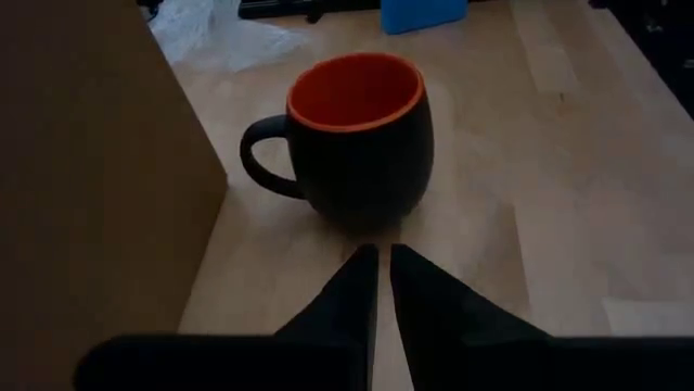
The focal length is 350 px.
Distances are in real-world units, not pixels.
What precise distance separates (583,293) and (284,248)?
208 mm

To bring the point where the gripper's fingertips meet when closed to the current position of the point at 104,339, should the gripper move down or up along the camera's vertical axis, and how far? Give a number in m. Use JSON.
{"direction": "down", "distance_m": 0.054}

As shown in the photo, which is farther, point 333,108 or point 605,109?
point 605,109

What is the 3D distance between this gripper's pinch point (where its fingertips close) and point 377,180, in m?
0.109

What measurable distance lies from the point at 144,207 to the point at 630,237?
0.324m

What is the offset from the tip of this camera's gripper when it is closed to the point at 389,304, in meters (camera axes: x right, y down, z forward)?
(0.017, 0.052, 0.125)

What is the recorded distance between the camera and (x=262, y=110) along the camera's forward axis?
1.357 feet

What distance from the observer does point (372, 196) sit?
22.2 centimetres

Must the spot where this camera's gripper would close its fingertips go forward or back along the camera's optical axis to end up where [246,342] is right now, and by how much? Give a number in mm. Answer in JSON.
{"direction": "back", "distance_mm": 75}

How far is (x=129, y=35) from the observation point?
0.682 feet

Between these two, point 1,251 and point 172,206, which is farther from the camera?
point 172,206

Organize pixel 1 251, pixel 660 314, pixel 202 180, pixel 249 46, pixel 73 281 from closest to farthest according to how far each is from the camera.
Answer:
1. pixel 1 251
2. pixel 73 281
3. pixel 660 314
4. pixel 202 180
5. pixel 249 46

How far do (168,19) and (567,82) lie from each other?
554 mm

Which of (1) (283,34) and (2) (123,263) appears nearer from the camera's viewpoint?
(2) (123,263)

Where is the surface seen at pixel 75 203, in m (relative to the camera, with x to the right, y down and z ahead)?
(-0.131, 0.002, 0.166)

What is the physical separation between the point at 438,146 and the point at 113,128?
25.6 centimetres

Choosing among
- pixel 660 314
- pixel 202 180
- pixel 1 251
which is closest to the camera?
pixel 1 251

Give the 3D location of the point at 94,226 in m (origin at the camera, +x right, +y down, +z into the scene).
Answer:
(-0.129, 0.014, 0.177)

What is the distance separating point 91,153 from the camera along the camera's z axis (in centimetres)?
17.7

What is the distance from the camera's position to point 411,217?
0.279 m

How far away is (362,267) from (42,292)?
0.492 ft

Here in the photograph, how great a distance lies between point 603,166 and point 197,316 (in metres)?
0.338

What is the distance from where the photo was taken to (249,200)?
0.316 m

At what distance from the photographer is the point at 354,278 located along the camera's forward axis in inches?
3.14

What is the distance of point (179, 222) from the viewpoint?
0.250 m

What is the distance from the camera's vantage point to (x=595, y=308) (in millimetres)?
214

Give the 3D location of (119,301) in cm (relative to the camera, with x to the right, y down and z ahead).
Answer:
(-12.6, 5.6, 19.0)
